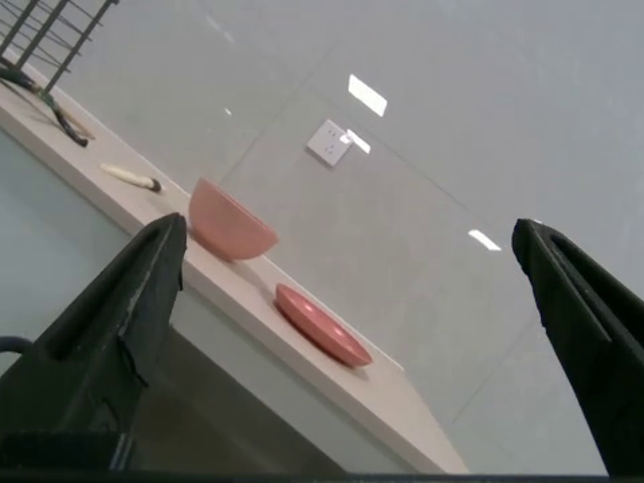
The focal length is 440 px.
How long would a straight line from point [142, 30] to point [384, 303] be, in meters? Somewhere around 0.909 meters.
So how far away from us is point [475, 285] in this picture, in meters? Close to 1.021 meters.
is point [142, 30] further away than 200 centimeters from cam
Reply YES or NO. NO
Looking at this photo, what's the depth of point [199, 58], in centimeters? Approximately 108.3 centimeters.
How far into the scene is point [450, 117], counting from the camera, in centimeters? About 104.0 centimeters from the camera.
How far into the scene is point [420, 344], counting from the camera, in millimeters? Its depth is about 1022 millimeters.
